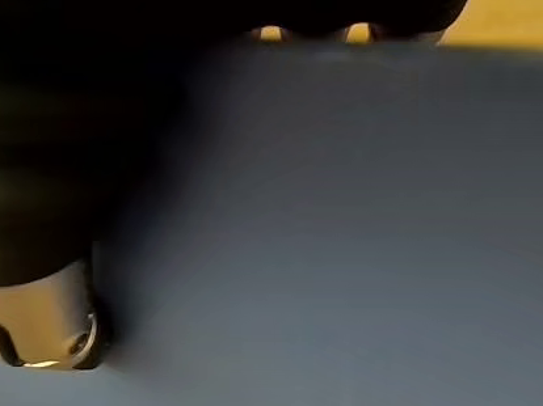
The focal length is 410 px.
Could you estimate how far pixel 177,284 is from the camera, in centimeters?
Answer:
about 11 cm
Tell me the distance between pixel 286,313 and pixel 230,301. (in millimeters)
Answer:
about 13 mm
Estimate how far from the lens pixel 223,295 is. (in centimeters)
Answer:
about 9 cm
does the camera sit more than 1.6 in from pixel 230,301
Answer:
yes
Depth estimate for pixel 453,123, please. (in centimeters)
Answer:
about 10 cm
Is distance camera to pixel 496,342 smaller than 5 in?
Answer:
yes
